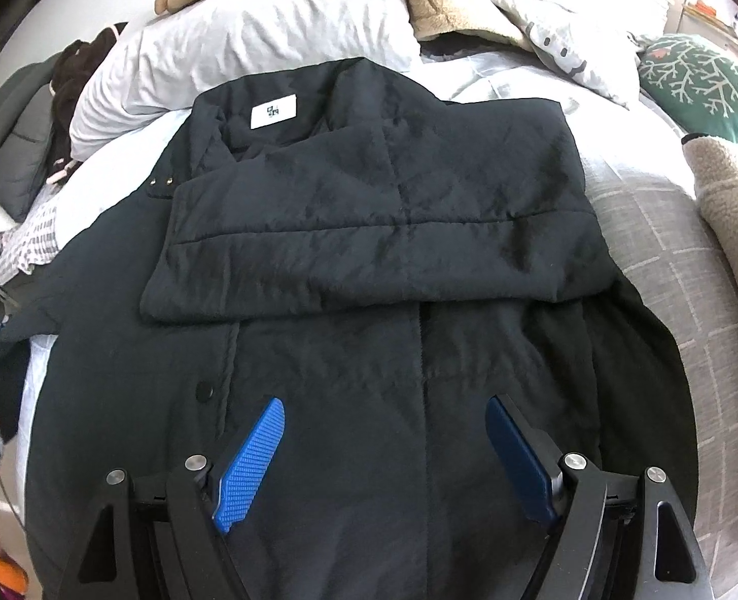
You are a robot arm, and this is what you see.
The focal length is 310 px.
estimated depth of the surface at (180, 89):
377 millimeters
distance camera to the surface at (422, 222):
201 millimeters
camera depth of the surface at (321, 138):
258 millimeters
the surface at (533, 303) depth:
175 millimeters
camera proximity the surface at (225, 426) vs the surface at (542, 441):
the surface at (542, 441)
distance camera to the surface at (166, 410):
177 millimeters
